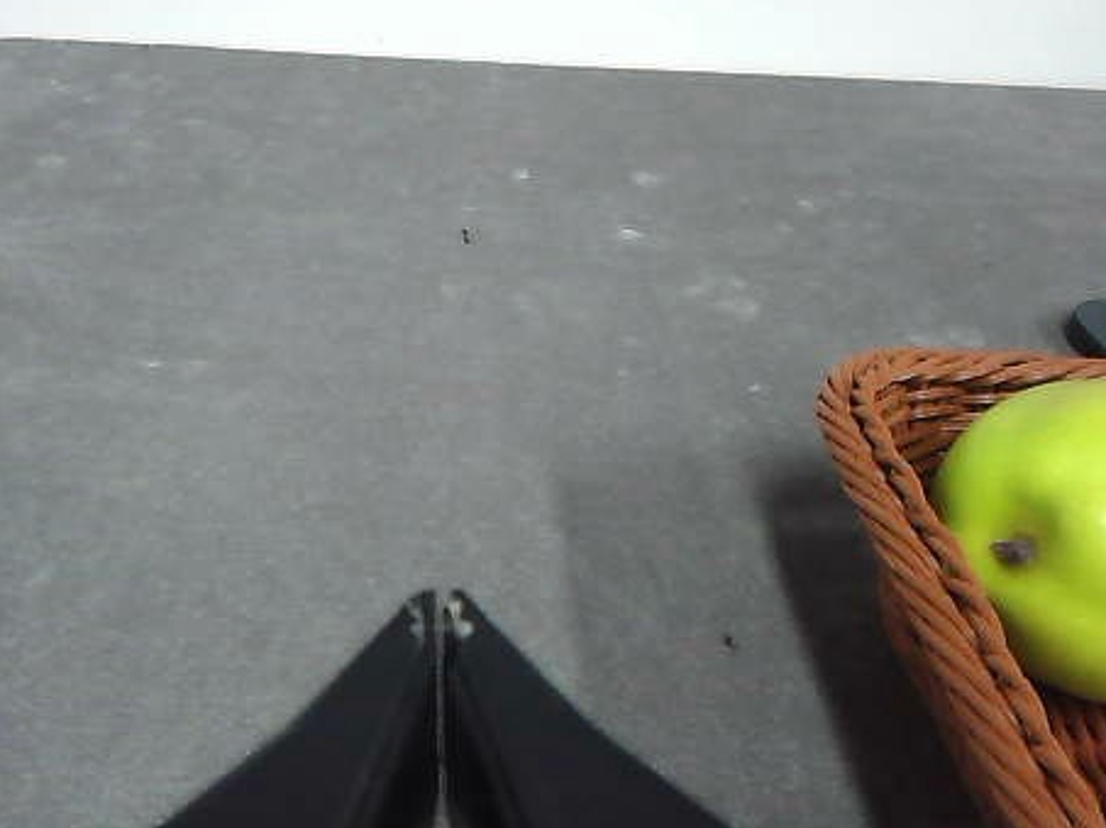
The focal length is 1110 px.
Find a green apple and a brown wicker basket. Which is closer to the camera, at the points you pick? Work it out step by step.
Green apple: at (1070, 489), depth ≈ 23.4 cm
Brown wicker basket: at (1070, 775), depth ≈ 18.9 cm
Compare the depths: 18.9 < 23.4
Answer: brown wicker basket
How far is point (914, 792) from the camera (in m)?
0.261
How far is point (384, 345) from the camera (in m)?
0.423
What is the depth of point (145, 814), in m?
0.247
